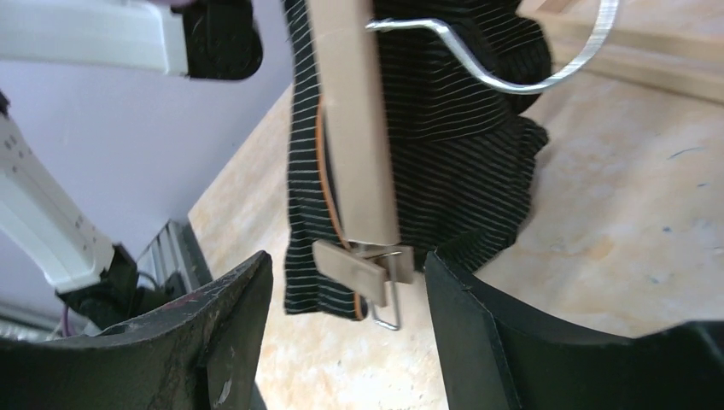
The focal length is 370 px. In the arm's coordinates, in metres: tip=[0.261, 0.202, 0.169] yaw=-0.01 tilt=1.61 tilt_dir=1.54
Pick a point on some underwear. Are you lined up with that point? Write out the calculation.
Underwear: at (466, 144)
Going straight down, the gripper lands at: (495, 369)
Error right in the picture ≈ 0.048 m (as if seen from straight overhead; perspective puts the point's pixel left of the landing spot)
Error up in the picture ≈ 0.077 m
Picture right, in the arm's axes = (cos(yaw), sin(yaw)) = (cos(-0.01), sin(-0.01)) = (1.000, -0.010)
Picture up, in the arm's axes = (-sin(yaw), cos(yaw)) = (0.010, 1.000)
Move = error right × picture right + error up × picture up = 0.048 × (1.000, -0.010) + 0.077 × (0.010, 1.000) = (0.049, 0.077) m
Goal = tip + move = (0.261, 0.202) + (0.049, 0.077) = (0.310, 0.279) m
Distance to move = √(0.049² + 0.077²) = 0.091 m
Lined up (within 0.02 m)? 0.091 ≥ 0.02, so no
